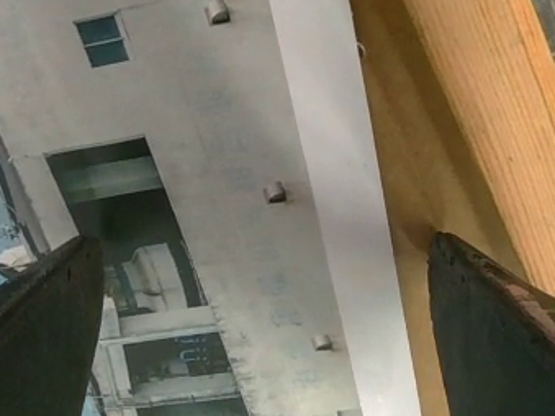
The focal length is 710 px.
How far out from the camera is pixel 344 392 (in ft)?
0.579

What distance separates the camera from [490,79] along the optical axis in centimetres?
13.1

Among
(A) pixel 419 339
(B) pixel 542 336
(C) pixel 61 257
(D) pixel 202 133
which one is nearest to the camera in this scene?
(B) pixel 542 336

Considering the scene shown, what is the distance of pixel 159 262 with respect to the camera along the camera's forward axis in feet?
0.530

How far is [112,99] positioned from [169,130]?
13 mm

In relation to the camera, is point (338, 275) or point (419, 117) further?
point (338, 275)

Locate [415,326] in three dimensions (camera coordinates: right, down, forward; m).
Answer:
(0.031, 0.027, 0.164)

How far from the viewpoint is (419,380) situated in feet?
0.560

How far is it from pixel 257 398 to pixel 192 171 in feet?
0.213

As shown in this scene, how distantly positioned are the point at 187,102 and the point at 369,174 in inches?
1.56

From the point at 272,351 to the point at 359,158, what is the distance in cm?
5.7

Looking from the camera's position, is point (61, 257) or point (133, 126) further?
point (133, 126)

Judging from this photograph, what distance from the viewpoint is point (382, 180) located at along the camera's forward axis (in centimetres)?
14.5

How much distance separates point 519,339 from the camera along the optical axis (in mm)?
94

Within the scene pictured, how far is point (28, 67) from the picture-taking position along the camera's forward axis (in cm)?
14.1

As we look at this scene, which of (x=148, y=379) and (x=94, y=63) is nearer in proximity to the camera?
(x=94, y=63)

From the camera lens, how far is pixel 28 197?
156 millimetres

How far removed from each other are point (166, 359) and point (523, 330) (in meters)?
0.103

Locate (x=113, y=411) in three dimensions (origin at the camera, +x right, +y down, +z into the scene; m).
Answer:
(-0.042, 0.052, 0.185)

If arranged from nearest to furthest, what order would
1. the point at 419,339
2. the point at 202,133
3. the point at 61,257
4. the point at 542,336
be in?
the point at 542,336, the point at 61,257, the point at 202,133, the point at 419,339

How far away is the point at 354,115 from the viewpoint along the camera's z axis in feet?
0.453

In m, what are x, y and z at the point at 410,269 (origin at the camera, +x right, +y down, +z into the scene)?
(0.029, 0.013, 0.156)

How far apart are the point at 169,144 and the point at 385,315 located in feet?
0.205
